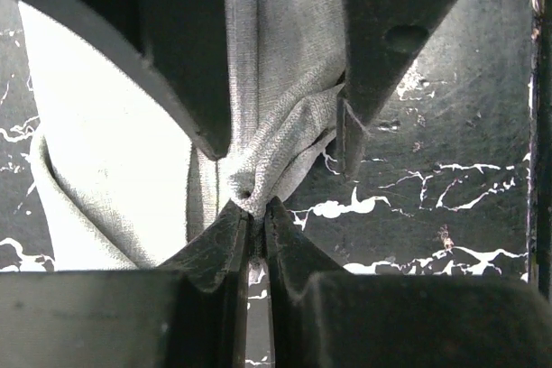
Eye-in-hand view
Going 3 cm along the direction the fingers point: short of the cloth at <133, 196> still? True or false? False.
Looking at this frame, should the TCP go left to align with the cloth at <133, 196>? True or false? True.
